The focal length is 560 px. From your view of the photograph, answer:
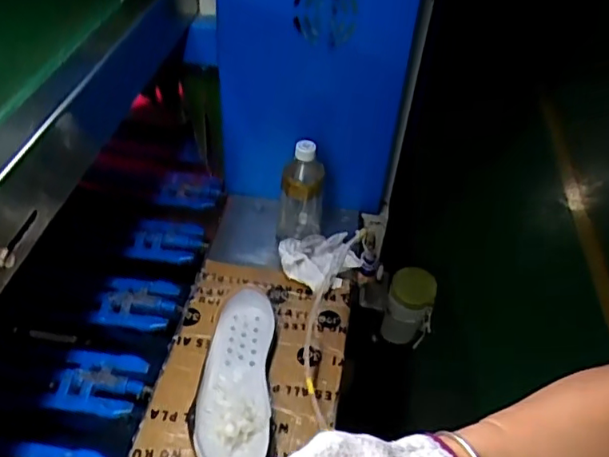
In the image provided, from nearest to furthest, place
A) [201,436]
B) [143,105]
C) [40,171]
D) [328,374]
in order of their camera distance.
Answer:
[201,436]
[328,374]
[40,171]
[143,105]

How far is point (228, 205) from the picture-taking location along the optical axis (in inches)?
36.88

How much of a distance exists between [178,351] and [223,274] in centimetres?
13.7

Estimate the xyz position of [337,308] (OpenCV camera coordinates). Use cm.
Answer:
(4.8, 11.6, 81.2)

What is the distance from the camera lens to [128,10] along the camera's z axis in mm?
811

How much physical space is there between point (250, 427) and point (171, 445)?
3.81 inches

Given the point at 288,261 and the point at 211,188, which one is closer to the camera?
the point at 288,261

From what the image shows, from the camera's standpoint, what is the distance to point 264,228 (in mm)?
902

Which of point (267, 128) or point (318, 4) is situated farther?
point (267, 128)

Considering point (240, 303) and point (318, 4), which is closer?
point (318, 4)

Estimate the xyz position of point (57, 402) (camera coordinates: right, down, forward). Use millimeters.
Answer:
(-320, 225, 730)

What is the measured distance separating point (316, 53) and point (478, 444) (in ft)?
1.71

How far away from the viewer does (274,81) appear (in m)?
0.82

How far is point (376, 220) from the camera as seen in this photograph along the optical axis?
92.9cm

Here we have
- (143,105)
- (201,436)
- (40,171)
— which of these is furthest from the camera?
(143,105)

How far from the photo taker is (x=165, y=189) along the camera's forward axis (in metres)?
0.99

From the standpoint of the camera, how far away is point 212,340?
74.0cm

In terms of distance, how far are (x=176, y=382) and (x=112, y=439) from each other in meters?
0.24

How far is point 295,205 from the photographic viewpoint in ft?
2.88

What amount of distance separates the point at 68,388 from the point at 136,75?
480mm

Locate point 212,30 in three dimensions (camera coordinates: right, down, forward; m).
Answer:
(-0.117, -0.253, 0.724)

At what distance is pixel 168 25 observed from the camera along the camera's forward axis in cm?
80.7

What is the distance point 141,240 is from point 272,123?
285 mm
